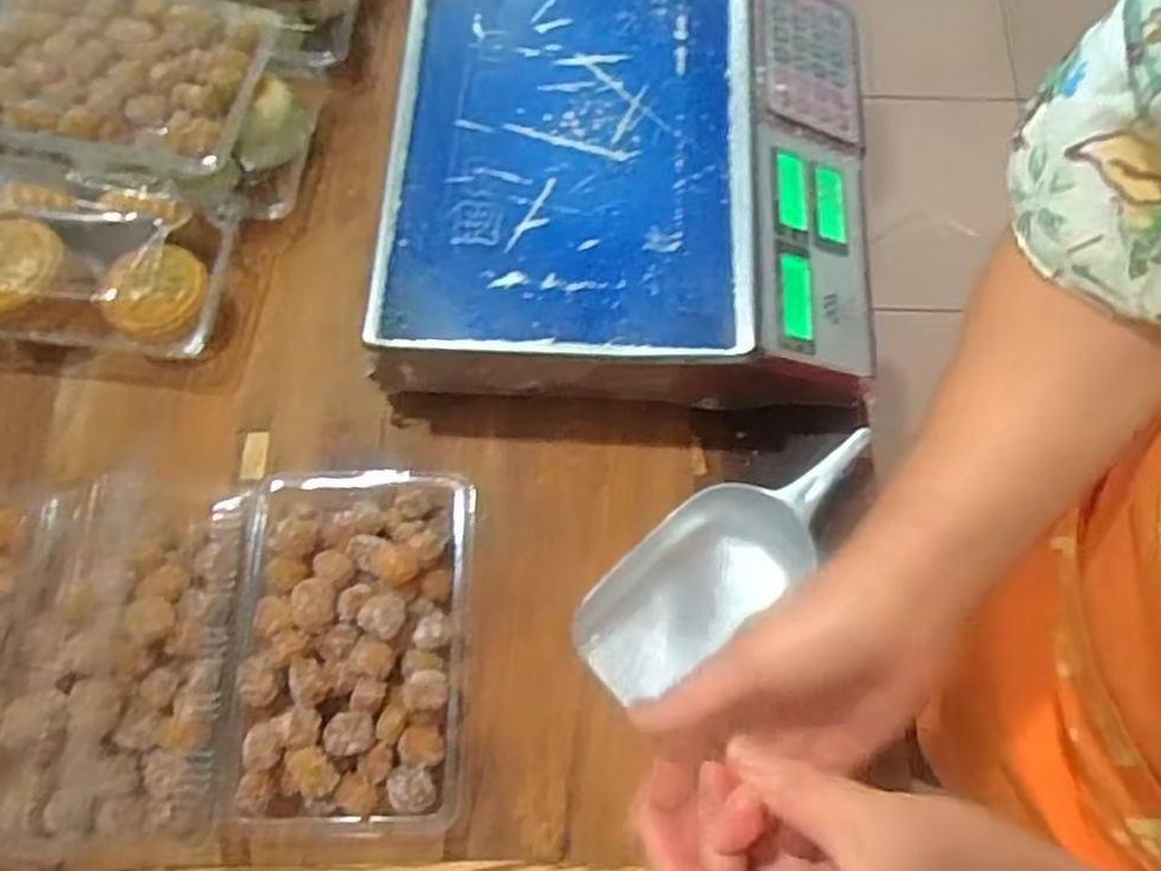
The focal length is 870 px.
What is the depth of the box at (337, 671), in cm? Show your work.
Edge pixels: (363, 473), (337, 826)
Actual span ≈ 21.7 cm
Apparent span = √((363 - 337)² + (826 - 473)²) = 354 px
Depth = focal length · actual span / apparent span = 870 · 21.7 / 354 = 53.3 cm
